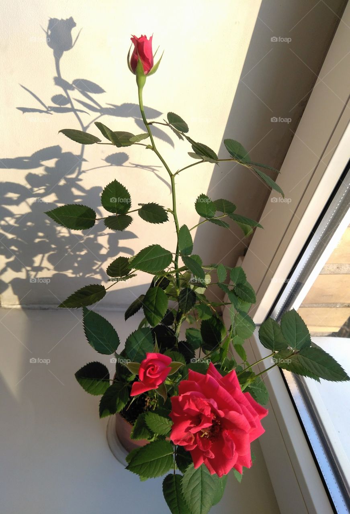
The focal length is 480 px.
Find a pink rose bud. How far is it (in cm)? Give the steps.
Position in the image: (152, 373)
Edge pixels: (134, 396), (166, 355)
Apparent size = √((166 − 134)² + (396 − 355)²) = 52 px
True size ≈ 3.1 cm
Depth = focal length × true size / apparent size = 480 × 3.1 / 52 = 28.6 cm
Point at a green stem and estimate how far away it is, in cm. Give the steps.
Position in the image: (172, 182)
Edge pixels: (141, 84), (178, 291)
Apparent size = √((178 − 141)² + (291 − 84)²) = 210 px
True size ≈ 16.4 cm
Depth = focal length × true size / apparent size = 480 × 16.4 / 210 = 37.5 cm
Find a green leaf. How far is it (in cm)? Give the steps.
Position in the image: (73, 216)
Edge pixels: (45, 213), (95, 219)
Apparent size = √((95 − 45)² + (219 − 213)²) = 50 px
True size ≈ 4.0 cm
Depth = focal length × true size / apparent size = 480 × 4.0 / 50 = 38.4 cm
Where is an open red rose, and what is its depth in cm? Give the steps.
Position in the image: (216, 421)
Edge pixels: (195, 372), (240, 472)
Apparent size = √((240 − 195)² + (472 − 372)²) = 110 px
True size ≈ 6.3 cm
Depth = focal length × true size / apparent size = 480 × 6.3 / 110 = 27.5 cm
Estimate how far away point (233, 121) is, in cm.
45.7
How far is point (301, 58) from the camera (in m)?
0.42
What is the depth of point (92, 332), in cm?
35.3
